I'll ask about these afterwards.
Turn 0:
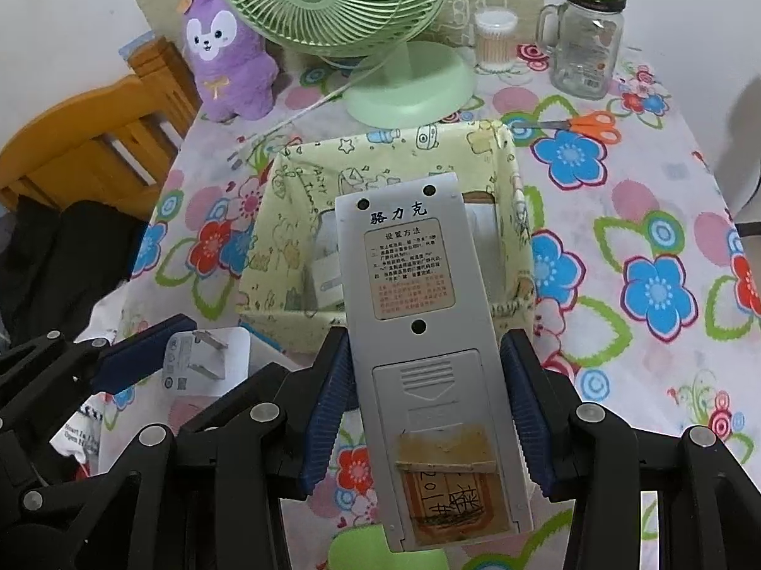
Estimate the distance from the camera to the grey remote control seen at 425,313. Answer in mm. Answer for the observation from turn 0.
Roughly 115 millimetres.

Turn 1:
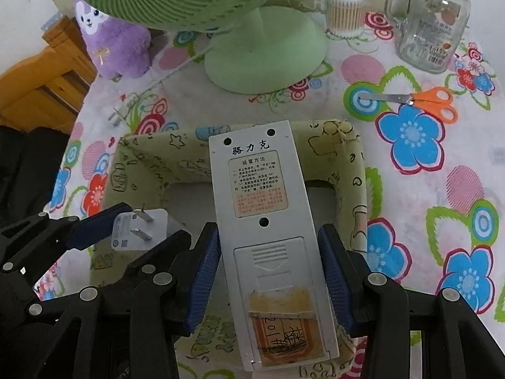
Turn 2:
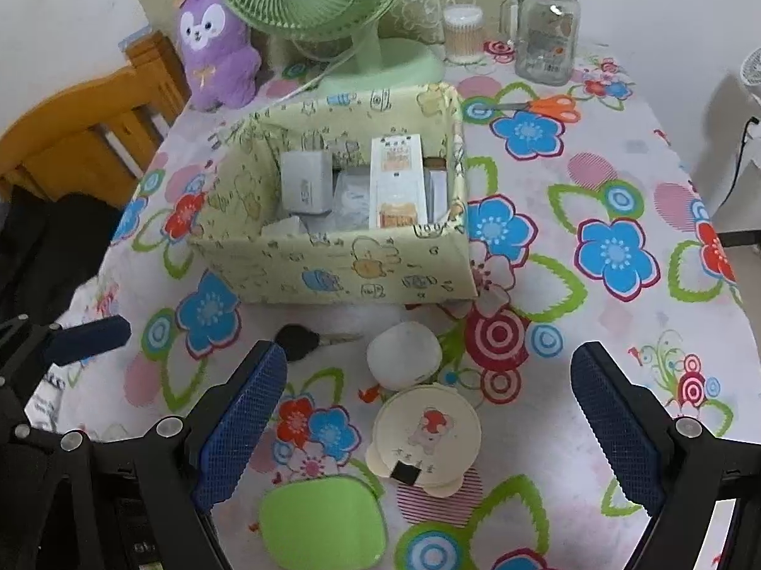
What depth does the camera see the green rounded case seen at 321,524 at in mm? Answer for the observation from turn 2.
Approximately 209 millimetres.

